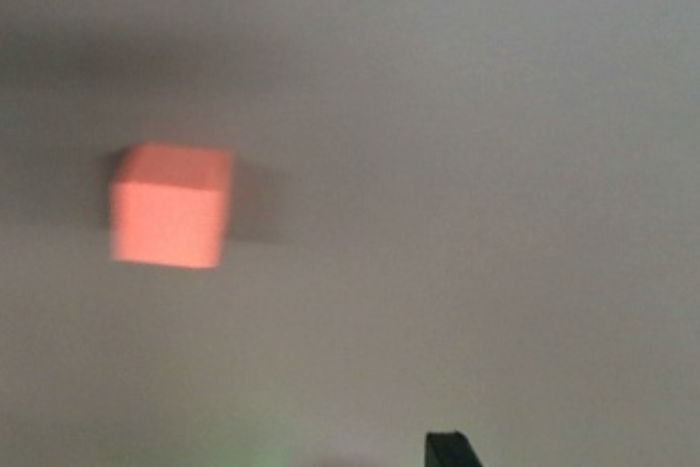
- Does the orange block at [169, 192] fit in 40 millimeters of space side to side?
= nope
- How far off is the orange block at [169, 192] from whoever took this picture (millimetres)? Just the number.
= 505
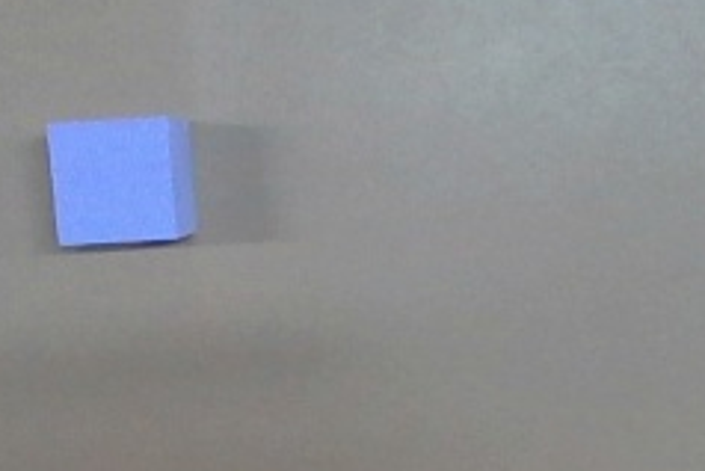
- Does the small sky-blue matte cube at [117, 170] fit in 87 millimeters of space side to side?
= yep
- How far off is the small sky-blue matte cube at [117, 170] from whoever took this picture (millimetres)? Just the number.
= 559
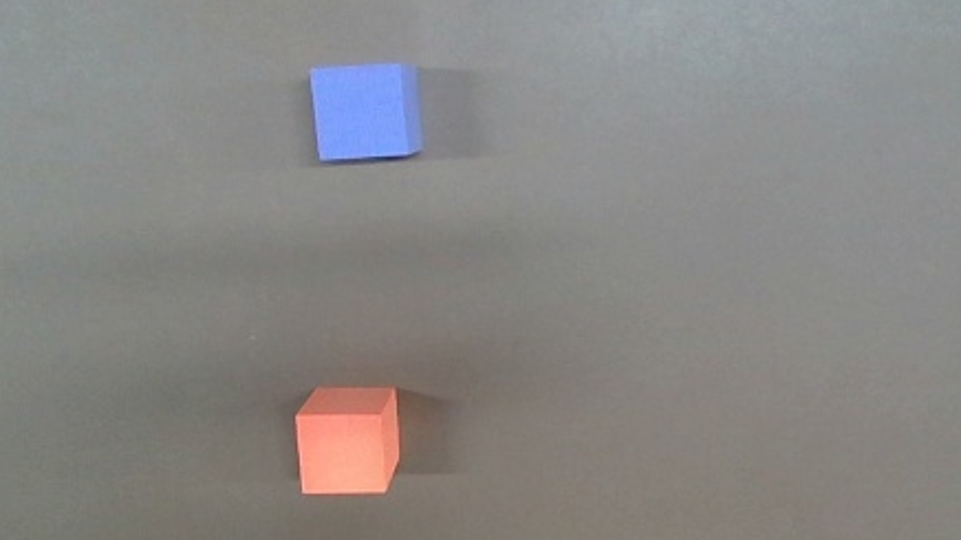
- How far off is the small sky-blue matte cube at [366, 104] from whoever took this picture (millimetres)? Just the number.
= 556
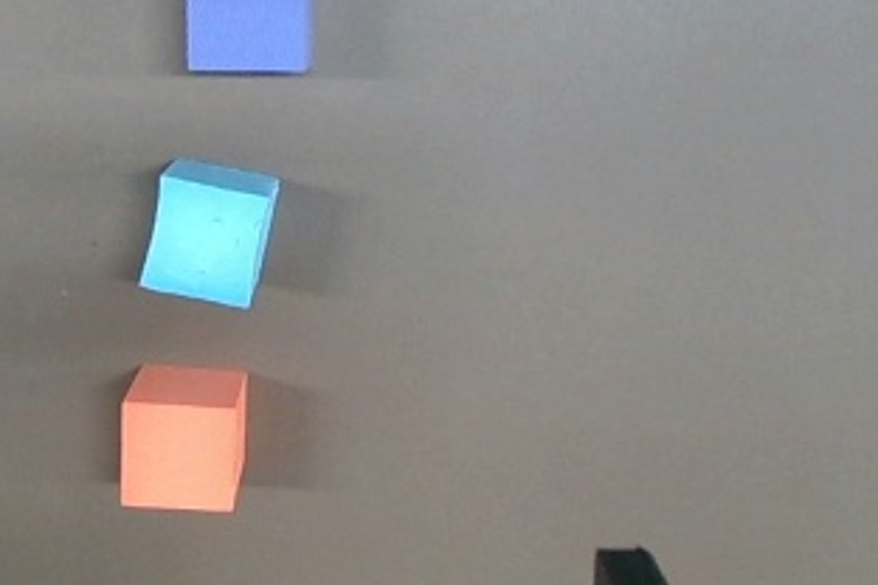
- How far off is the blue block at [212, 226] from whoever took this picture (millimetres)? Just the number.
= 564
